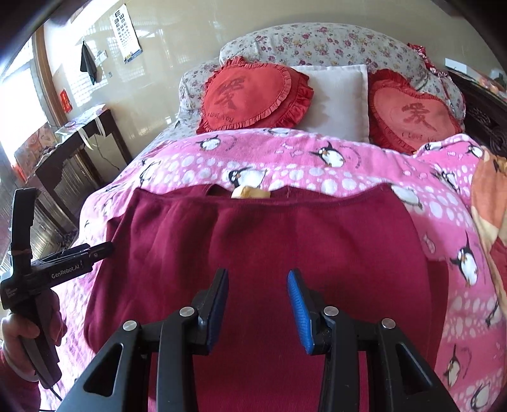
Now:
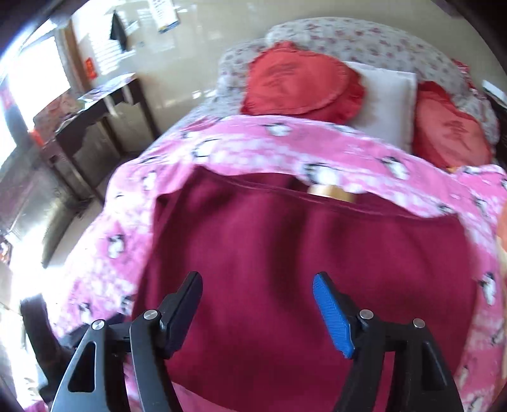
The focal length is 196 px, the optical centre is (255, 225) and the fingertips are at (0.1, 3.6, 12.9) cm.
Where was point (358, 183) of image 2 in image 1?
[281, 178]
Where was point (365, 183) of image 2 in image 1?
[288, 177]
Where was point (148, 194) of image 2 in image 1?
[106, 219]
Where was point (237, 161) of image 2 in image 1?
[172, 179]
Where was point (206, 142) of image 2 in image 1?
[151, 165]
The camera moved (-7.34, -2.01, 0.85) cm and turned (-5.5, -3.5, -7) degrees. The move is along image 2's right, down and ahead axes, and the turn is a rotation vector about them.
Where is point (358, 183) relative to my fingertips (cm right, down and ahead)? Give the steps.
Match in image 1: (281, 178)
Lens distortion: too large to triangulate
Depth by eye ≈ 21.3 cm
Right of the camera ≈ 12.8 cm
Down from the camera ≈ -5.2 cm
Offset = (right, down, depth) - fingertips = (12.8, -5.2, 21.3) - (0.1, 3.6, 12.9) = (12.7, -8.8, 8.4) cm
Between the fingers? no
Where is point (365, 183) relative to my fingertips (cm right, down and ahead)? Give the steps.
Match in image 1: (288, 177)
Lens distortion: too large to triangulate
Depth by eye ≈ 21.0 cm
Right of the camera ≈ 13.6 cm
Down from the camera ≈ -5.2 cm
Offset = (right, down, depth) - fingertips = (13.6, -5.2, 21.0) - (0.1, 3.6, 12.9) = (13.5, -8.8, 8.1) cm
Between the fingers? no
